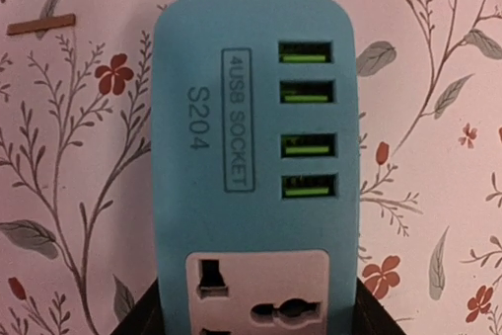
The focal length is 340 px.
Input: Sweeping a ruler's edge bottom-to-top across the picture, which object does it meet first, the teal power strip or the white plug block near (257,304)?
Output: the white plug block
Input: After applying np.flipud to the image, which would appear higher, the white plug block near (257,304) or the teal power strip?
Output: the white plug block
